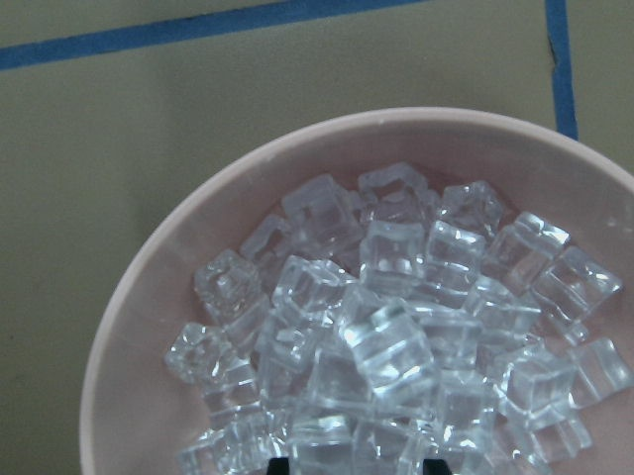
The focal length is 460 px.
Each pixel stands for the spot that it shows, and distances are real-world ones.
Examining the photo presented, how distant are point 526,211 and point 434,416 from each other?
85 mm

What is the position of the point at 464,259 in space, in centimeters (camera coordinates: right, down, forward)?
(5.5, 0.9, 17.2)

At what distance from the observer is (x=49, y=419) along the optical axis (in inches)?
9.30

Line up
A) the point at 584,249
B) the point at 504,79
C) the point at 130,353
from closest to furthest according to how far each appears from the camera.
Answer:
the point at 130,353 < the point at 584,249 < the point at 504,79

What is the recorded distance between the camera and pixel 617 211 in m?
0.141

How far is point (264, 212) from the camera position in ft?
0.589

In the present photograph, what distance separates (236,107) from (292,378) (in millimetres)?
127

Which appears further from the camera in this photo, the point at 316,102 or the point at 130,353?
the point at 316,102

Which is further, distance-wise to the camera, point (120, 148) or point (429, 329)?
point (120, 148)

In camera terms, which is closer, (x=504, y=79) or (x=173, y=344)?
(x=173, y=344)

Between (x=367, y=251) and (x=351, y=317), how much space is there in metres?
0.025

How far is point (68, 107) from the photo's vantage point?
0.218 metres

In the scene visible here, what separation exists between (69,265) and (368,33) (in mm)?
184

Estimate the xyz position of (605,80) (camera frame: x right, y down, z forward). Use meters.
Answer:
(0.137, -0.074, 0.218)

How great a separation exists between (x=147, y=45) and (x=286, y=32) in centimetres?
6.6

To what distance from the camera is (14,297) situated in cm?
22.9

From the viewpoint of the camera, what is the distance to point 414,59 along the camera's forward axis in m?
0.217

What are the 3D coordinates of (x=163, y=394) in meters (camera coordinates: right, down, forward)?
(-0.059, 0.060, 0.174)

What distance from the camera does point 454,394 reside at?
0.173 meters

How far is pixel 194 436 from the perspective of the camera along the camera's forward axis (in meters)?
0.185

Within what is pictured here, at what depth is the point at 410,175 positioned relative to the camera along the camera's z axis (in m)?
0.175

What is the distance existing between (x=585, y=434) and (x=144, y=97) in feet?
0.799

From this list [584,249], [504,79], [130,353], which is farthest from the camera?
[504,79]
